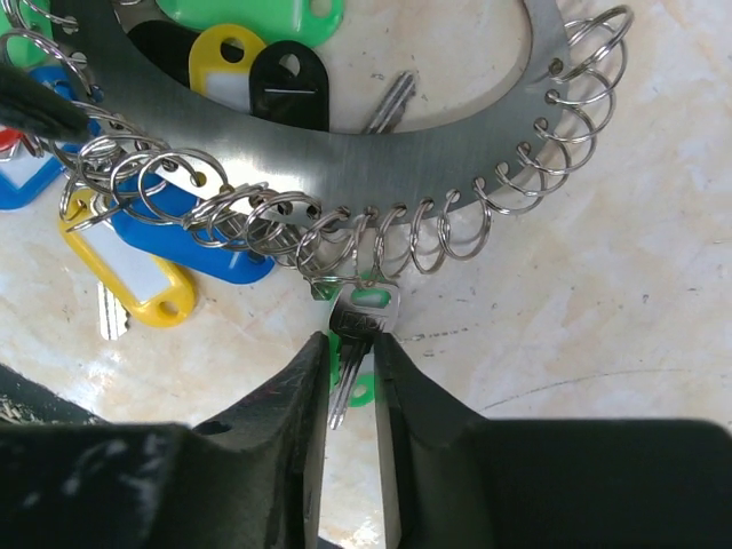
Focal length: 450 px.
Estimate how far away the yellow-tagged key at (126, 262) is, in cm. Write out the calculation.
Physical span ≈ 4.6 cm
Edges: (70, 206), (183, 319)
Apparent span = √((183 − 70)² + (319 − 206)²) = 160 px
Distance from the camera = focal length × physical span / apparent span = 450 × 4.6 / 160 = 12.9 cm
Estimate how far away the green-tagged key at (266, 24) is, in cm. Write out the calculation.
Physical span ≈ 4.2 cm
Edges: (178, 24), (339, 24)
Apparent span = 339 − 178 = 161 px
Distance from the camera = focal length × physical span / apparent span = 450 × 4.2 / 161 = 11.7 cm
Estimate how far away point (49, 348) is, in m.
0.150
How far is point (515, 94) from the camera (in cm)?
12.7
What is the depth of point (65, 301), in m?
0.144
